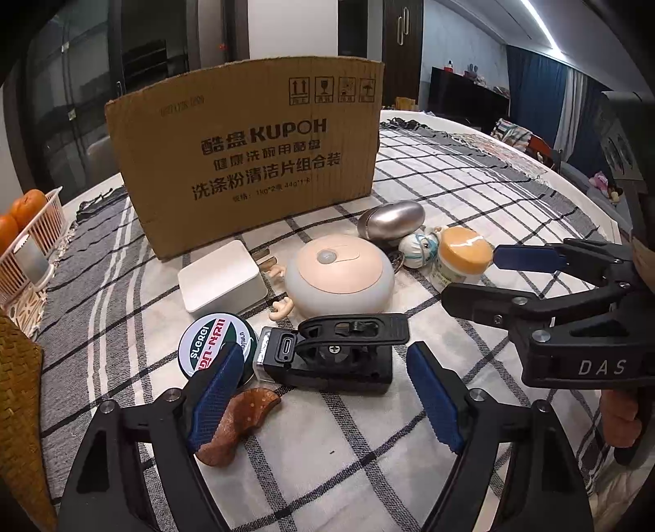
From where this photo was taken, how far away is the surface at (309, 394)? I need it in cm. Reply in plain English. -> From where the picture was taken, the surface at (309, 394) is about 12.4cm away.
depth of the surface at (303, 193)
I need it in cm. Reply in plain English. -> The distance from the camera to the surface at (303, 193) is 22.2cm.
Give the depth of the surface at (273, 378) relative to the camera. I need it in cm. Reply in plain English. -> The z-distance from the camera to the surface at (273, 378) is 12.1cm.
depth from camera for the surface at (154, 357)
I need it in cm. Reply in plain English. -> The surface at (154, 357) sits 13.4cm from the camera.
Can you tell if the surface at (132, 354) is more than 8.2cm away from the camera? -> Yes
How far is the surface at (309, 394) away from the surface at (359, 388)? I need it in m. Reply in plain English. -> A string stretched from the surface at (309, 394) to the surface at (359, 388) would measure 0.027m.
